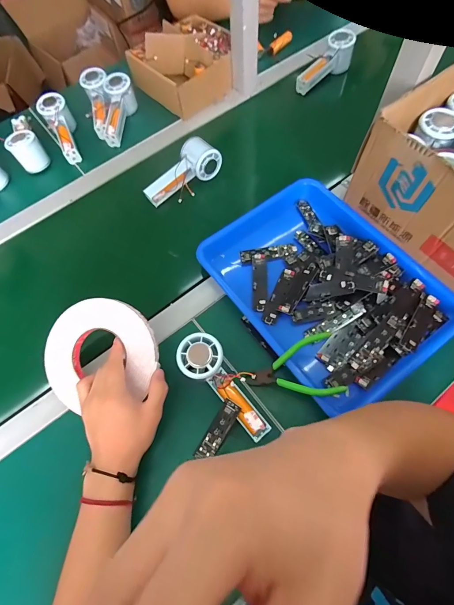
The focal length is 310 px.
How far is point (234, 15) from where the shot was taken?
1.839 feet

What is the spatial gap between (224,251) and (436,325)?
32.9cm

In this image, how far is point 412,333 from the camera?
1.359ft

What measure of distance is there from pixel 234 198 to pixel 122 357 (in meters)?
0.661

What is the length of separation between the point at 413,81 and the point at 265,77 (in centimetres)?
36.6

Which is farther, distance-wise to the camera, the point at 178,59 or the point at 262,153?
the point at 262,153

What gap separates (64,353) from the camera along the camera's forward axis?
1.367 feet

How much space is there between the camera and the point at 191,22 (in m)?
0.703

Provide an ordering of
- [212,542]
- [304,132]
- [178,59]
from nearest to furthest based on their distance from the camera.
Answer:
[212,542] < [178,59] < [304,132]

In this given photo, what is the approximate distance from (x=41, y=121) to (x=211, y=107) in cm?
36.3

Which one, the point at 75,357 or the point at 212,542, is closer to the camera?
the point at 212,542

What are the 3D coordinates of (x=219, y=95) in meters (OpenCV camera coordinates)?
(-0.017, -0.448, 0.665)

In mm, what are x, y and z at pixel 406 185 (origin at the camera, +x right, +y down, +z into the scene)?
(234, -152, 399)

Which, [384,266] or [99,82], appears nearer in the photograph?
[384,266]

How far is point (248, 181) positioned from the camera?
2.911ft

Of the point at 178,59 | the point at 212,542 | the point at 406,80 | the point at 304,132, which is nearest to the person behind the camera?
the point at 212,542

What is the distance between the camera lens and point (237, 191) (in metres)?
0.900

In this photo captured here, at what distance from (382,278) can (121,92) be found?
2.089 feet

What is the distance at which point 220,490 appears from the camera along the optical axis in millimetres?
122

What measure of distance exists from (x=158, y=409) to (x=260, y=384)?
0.447 feet

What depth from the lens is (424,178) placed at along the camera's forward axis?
0.373 meters

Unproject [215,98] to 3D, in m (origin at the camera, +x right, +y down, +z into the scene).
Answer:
(-0.024, -0.444, 0.667)

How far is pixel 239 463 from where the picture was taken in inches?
5.14
